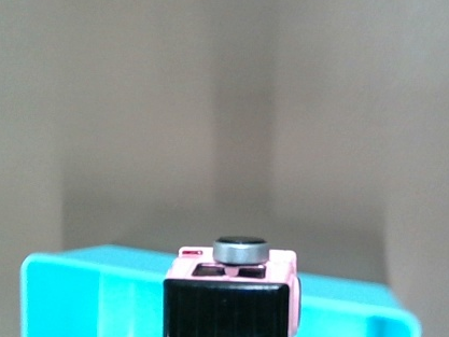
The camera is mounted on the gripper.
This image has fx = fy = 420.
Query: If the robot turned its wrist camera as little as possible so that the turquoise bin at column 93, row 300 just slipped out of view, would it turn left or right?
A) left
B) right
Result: B
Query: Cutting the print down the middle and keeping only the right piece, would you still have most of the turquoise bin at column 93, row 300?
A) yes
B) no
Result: B
